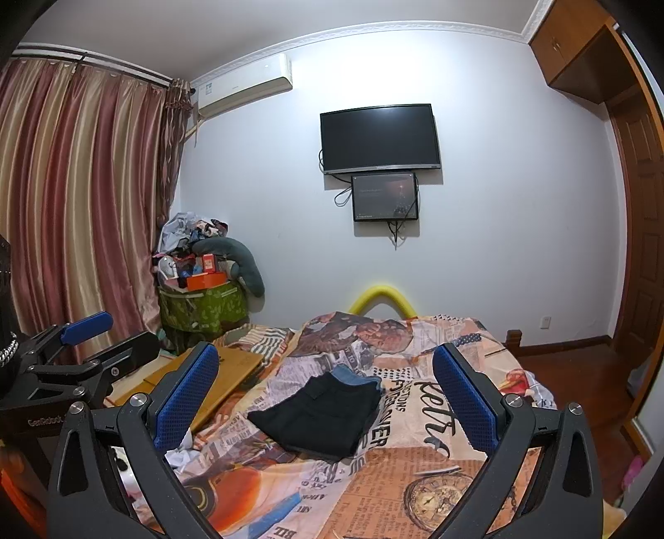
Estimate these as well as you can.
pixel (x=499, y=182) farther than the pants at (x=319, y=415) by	0.74 m
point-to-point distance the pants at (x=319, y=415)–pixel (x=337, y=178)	1.41 m
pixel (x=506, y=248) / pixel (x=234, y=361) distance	1.63 m
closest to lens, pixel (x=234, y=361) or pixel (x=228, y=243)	Pixel (x=234, y=361)
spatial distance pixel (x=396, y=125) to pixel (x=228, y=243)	1.34 m
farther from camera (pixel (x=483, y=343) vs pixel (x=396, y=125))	Pixel (x=396, y=125)
